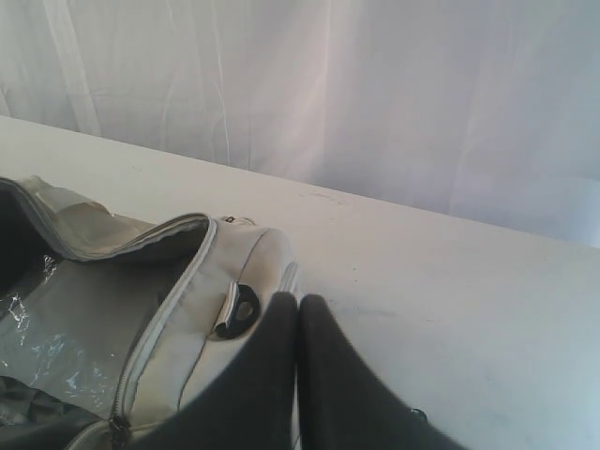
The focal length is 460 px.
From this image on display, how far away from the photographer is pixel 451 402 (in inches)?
19.63

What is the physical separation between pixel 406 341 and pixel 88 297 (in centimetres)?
37.6

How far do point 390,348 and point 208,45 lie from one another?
610mm

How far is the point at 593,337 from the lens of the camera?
0.576 m

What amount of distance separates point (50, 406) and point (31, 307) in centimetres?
18.9

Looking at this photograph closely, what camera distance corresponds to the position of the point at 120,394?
30.1cm

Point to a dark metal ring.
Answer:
(239, 312)

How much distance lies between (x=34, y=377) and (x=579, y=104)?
765 millimetres

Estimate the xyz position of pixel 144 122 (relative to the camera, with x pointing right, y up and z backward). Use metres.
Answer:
(-0.339, 0.184, -1.022)

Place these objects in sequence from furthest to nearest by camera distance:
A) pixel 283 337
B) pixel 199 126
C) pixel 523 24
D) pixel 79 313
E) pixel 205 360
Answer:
1. pixel 199 126
2. pixel 523 24
3. pixel 79 313
4. pixel 205 360
5. pixel 283 337

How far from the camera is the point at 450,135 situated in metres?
0.764

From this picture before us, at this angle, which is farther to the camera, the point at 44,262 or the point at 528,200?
the point at 528,200

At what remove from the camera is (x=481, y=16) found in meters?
0.645

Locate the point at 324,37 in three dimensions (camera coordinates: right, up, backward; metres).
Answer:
(0.042, 0.268, -0.743)

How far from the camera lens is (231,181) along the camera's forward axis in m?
0.844

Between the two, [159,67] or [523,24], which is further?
[159,67]

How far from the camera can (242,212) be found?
2.517ft

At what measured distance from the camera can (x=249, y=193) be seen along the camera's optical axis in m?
0.815
